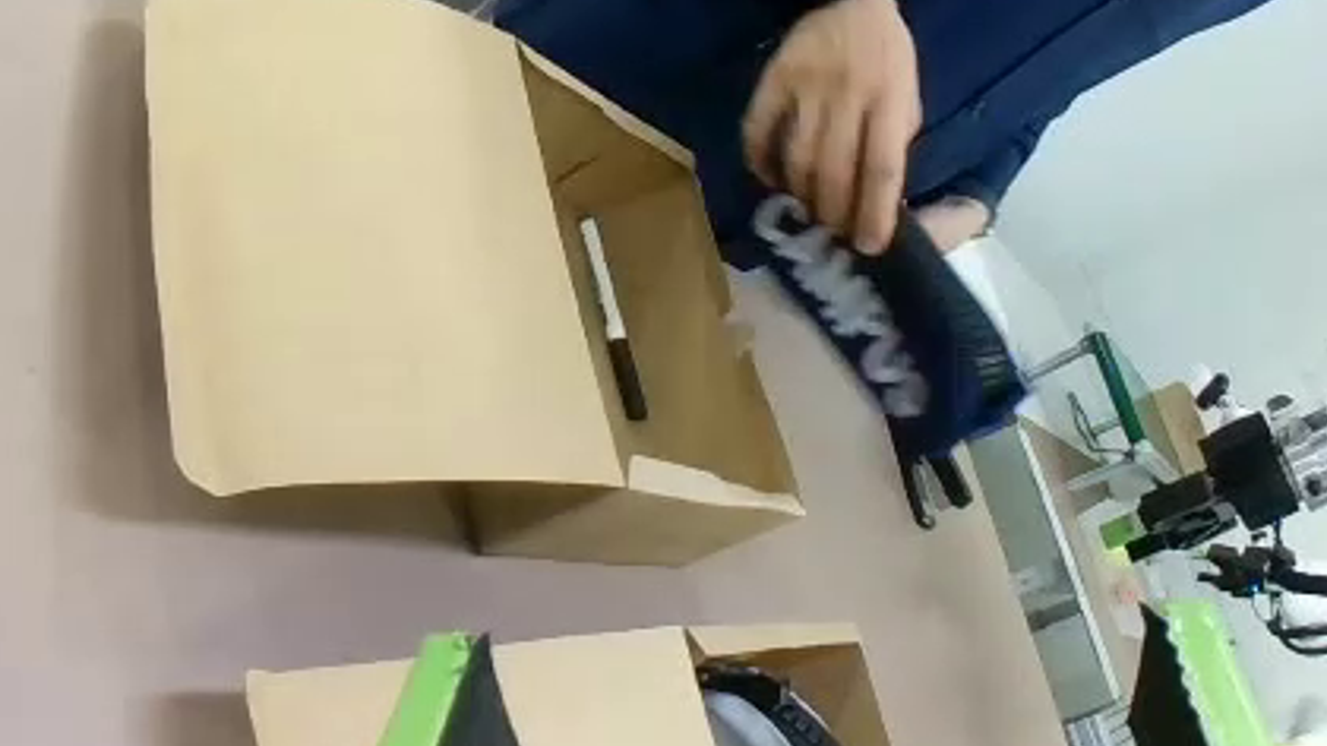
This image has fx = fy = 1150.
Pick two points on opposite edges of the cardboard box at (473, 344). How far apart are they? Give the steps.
Physical span ≈ 24.3 cm
Edge pixels: (473, 20), (473, 532)
Span in the image = 532 - 20 = 512 px
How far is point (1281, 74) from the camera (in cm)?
317.7
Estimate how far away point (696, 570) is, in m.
0.671
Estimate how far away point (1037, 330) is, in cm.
223.9
